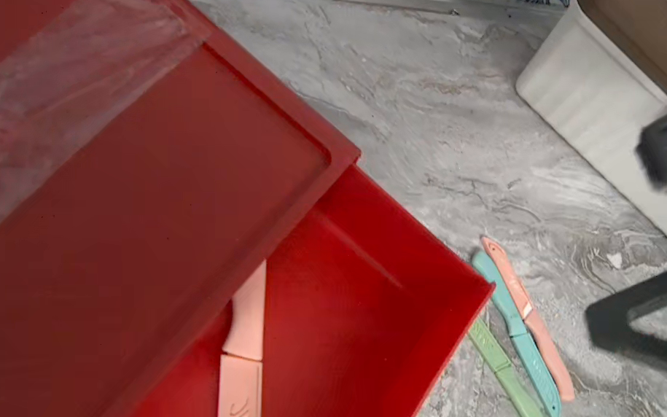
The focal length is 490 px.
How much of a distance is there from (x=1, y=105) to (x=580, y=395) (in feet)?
1.57

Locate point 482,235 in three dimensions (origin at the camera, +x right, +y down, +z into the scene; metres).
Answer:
(0.155, 0.026, 0.488)

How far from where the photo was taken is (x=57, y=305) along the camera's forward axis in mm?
185

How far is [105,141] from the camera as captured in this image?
21.1 centimetres

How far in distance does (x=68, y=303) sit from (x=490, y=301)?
37.3cm

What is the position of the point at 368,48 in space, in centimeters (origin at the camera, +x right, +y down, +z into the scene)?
(4.2, -16.1, 55.0)

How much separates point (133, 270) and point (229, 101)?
0.08m

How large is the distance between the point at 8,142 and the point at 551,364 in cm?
43.7

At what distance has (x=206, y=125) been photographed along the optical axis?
22.2 centimetres

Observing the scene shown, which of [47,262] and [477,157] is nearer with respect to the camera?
[47,262]

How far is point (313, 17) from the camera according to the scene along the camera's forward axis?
0.55 meters

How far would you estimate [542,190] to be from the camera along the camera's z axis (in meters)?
0.53

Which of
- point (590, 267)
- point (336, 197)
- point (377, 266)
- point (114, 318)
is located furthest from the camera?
point (590, 267)

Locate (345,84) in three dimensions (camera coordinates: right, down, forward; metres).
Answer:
(0.017, -0.118, 0.524)

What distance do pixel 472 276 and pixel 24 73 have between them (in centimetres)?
20.2

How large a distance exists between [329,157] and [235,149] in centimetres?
4.0

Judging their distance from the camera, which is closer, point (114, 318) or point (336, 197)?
point (114, 318)

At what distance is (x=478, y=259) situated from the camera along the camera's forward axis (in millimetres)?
468

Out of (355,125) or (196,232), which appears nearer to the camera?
(196,232)

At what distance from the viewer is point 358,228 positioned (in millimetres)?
271

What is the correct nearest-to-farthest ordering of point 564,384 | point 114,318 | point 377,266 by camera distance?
point 114,318, point 377,266, point 564,384

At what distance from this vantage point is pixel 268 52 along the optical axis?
51.9 cm

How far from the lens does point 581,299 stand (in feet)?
1.58
